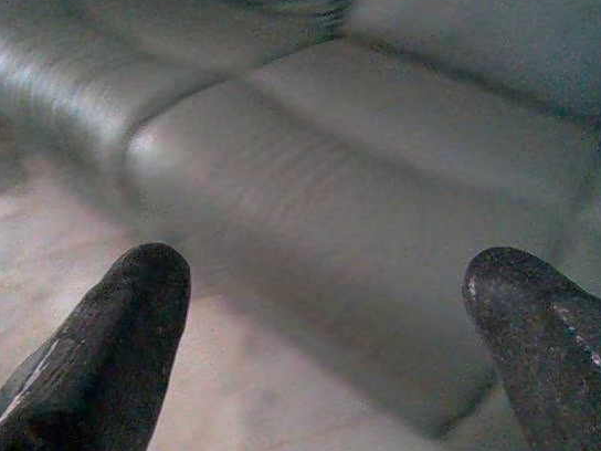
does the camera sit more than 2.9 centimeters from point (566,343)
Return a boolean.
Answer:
true
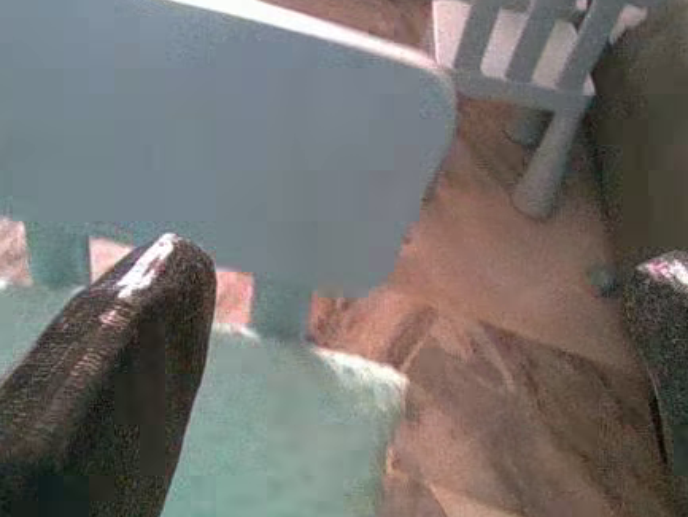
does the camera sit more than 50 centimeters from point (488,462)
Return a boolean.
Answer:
true
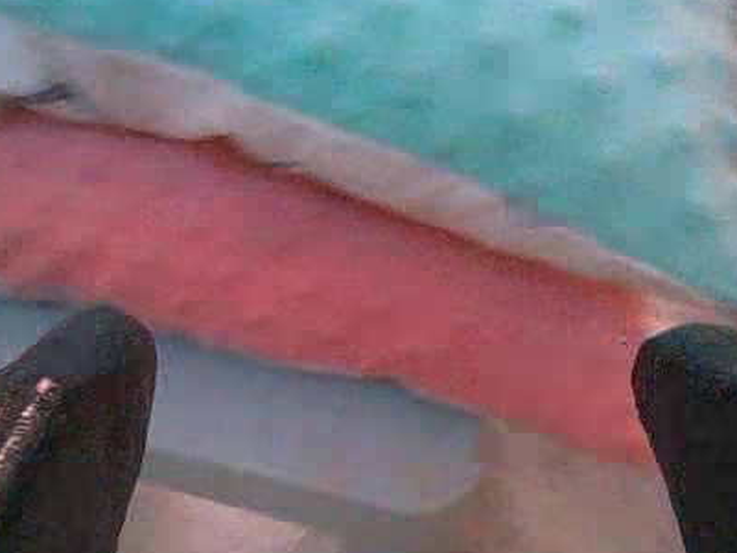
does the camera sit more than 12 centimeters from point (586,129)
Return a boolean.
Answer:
true
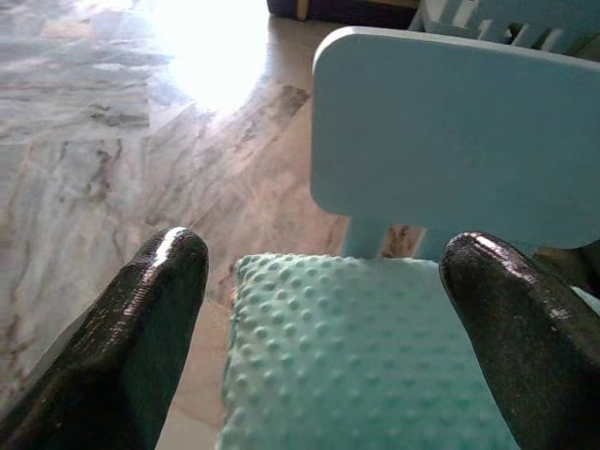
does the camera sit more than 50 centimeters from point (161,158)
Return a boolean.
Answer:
true
